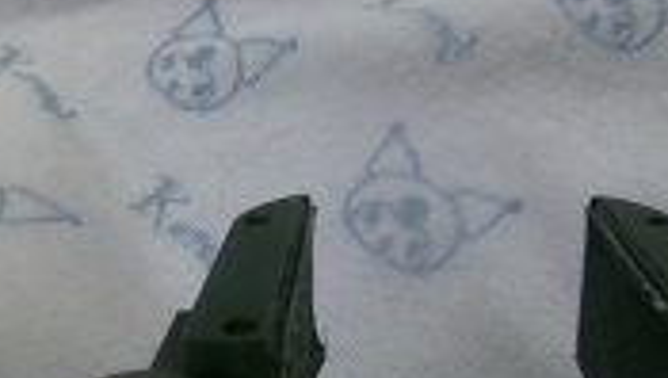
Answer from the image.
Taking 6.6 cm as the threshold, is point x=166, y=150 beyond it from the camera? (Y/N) Y
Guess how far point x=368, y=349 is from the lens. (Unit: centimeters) 11 cm
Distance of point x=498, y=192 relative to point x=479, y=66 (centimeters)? 3 cm
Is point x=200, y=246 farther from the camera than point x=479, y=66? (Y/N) N
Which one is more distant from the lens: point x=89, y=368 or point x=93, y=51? point x=93, y=51
